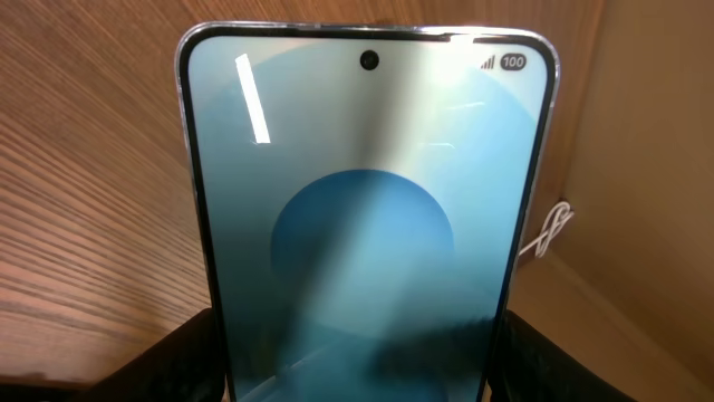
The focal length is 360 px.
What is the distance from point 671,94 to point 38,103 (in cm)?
58.6

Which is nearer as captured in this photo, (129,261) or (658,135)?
(129,261)

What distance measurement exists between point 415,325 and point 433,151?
0.141 ft

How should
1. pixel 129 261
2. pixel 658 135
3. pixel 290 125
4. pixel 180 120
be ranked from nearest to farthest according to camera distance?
1. pixel 290 125
2. pixel 180 120
3. pixel 129 261
4. pixel 658 135

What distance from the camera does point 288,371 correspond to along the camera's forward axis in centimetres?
9.3

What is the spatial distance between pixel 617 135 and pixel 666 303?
0.369 m

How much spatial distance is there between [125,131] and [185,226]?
0.103 m

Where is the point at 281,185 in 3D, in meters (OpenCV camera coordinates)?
(-0.016, -0.003, 0.075)

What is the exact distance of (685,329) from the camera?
66.3 cm

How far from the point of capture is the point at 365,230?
7.8cm

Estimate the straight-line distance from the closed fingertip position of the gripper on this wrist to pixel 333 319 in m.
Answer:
0.010

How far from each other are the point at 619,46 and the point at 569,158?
0.786 ft

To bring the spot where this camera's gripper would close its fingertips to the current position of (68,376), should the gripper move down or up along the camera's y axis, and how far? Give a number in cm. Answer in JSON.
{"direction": "down", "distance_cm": 14.6}

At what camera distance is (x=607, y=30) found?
429mm

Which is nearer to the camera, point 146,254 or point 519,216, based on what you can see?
point 519,216

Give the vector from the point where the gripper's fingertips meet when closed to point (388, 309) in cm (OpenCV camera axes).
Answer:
(0.8, -0.8, -0.9)

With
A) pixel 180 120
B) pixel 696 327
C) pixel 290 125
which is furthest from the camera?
pixel 696 327

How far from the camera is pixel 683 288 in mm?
595

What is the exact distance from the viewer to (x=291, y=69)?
0.222 feet

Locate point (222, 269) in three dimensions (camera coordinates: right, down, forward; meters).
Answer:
(-0.031, 0.016, 0.083)

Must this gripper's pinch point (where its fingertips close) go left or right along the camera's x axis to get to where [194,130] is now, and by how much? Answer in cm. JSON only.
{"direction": "left", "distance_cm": 3.1}

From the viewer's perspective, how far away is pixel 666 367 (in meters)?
0.759

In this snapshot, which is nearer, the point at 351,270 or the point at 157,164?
the point at 351,270

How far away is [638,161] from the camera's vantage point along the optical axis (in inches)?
20.14

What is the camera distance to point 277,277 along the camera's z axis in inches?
3.29

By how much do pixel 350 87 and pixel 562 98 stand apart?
0.529m

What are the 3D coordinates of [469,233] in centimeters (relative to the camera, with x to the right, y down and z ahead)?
(2.5, 0.7, 8.0)
